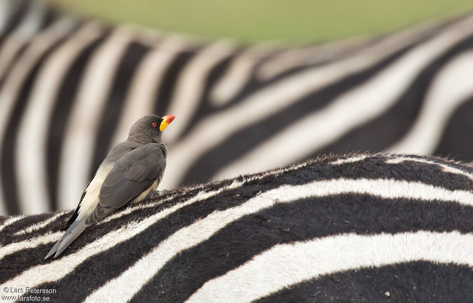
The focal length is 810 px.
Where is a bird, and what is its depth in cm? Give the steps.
Pixel: (121, 177)
Endpoints: (46, 258), (173, 116)
Span in pixels = sqrt((173 - 46)^2 + (258 - 116)^2) = 191 px
Physical span ≈ 18.5 cm
Depth = focal length * physical span / span in pixels = 810 * 18.5 / 191 = 78.5 cm
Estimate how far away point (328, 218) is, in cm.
63.5
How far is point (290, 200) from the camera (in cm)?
65.0
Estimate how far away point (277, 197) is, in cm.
65.3
